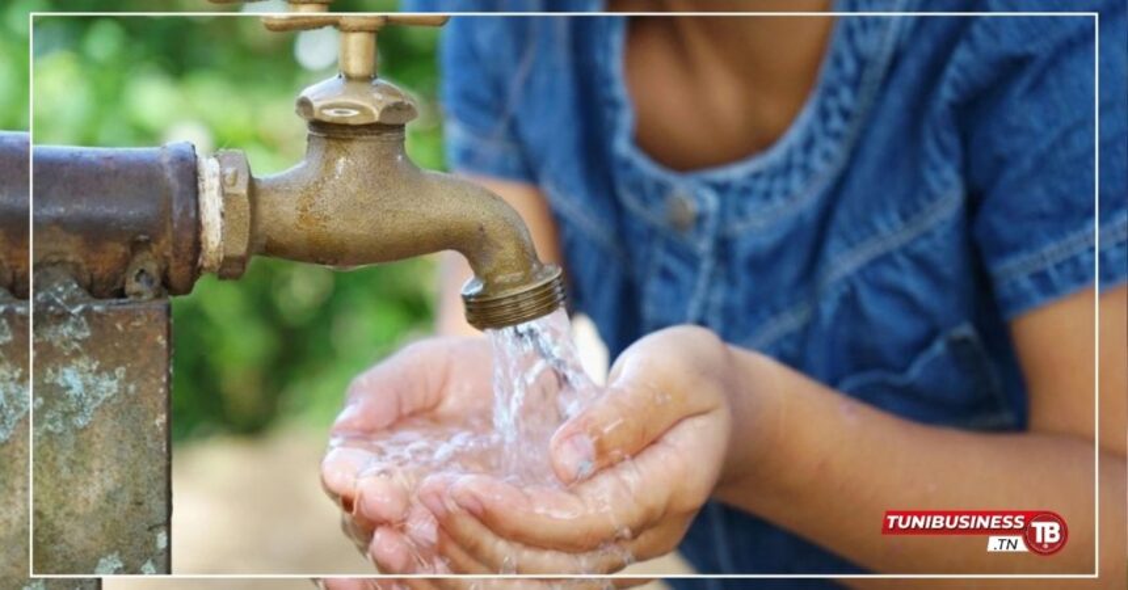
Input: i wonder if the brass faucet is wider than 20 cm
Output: no
